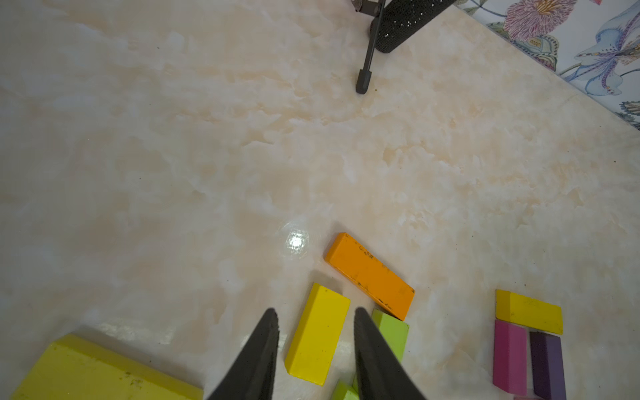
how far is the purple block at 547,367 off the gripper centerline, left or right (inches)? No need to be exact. 10 in right to line up with the purple block at 547,367.
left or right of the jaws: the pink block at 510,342 Right, as far as I can tell.
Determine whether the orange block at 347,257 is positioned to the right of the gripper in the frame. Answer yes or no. Yes
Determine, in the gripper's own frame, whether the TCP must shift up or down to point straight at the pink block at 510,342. In gripper coordinates, the vertical direction toward the pink block at 510,342 is down.
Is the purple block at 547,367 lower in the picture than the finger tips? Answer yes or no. Yes.
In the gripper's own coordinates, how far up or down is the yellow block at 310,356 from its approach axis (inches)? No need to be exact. The up/down offset of the yellow block at 310,356 from the tool axis, in the end effector's frame, is 3 in down.
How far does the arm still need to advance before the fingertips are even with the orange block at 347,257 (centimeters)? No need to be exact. About 8 cm, forward only.
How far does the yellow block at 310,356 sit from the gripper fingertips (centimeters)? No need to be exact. That's about 9 cm.
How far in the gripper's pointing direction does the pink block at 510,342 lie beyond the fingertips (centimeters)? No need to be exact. 8 cm or so.
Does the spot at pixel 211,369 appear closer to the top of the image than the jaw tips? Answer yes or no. No.
